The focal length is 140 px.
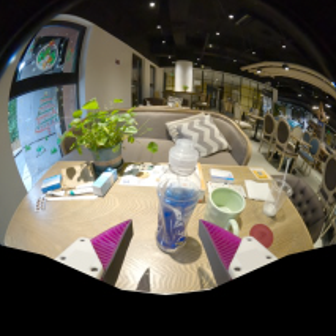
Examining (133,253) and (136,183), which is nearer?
(133,253)

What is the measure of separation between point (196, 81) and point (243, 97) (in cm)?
230.1

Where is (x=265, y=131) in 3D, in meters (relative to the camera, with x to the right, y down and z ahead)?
(2.159, -0.806, 2.386)

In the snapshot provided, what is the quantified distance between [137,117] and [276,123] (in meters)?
2.518

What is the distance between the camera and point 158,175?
533 millimetres

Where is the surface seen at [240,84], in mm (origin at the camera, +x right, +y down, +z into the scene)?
(3324, -3828, 4747)

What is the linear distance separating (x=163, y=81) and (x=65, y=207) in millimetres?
6650

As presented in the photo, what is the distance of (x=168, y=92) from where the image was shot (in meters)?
4.051

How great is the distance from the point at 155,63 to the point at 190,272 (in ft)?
19.786

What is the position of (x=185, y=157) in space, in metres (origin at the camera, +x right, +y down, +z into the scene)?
(0.022, -0.014, 0.177)

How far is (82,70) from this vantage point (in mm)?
1174

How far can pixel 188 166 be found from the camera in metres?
0.181

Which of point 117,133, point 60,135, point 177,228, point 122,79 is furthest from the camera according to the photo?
point 122,79

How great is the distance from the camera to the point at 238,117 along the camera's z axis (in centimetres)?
335.5

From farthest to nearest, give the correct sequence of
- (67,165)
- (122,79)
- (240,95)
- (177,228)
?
(240,95), (122,79), (67,165), (177,228)

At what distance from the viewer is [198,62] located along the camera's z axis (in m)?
4.228

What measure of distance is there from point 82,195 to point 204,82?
6.402 meters

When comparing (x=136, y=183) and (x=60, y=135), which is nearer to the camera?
(x=136, y=183)

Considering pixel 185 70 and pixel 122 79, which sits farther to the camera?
pixel 185 70

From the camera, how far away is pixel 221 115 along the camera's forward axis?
4.494 ft

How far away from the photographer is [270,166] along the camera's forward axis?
7.120 feet

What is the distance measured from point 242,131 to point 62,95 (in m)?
2.009

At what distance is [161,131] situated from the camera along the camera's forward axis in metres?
1.457
